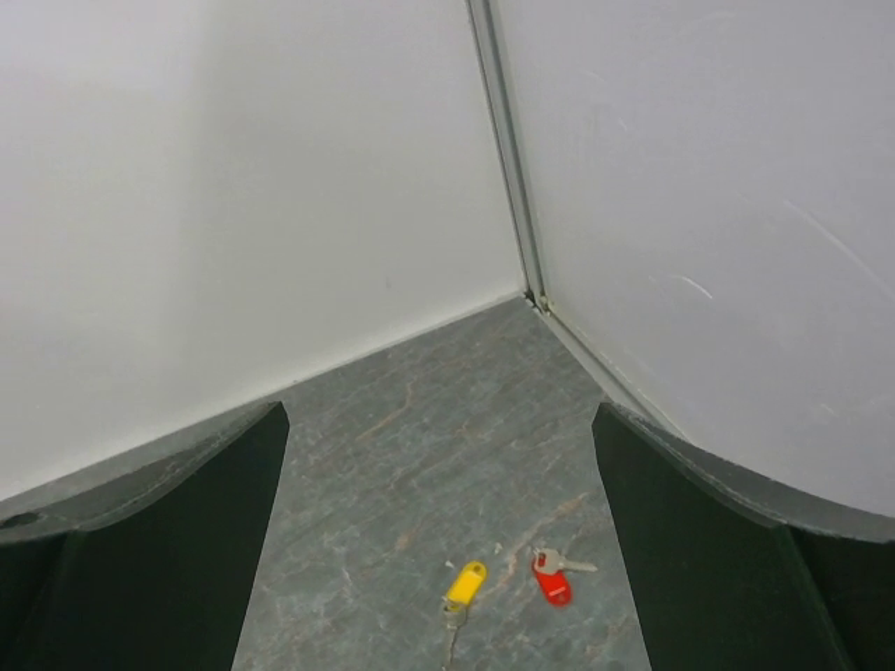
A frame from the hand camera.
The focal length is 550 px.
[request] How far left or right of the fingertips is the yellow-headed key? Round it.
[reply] Right by 3cm.
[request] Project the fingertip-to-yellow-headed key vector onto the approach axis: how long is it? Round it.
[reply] Roughly 7cm.
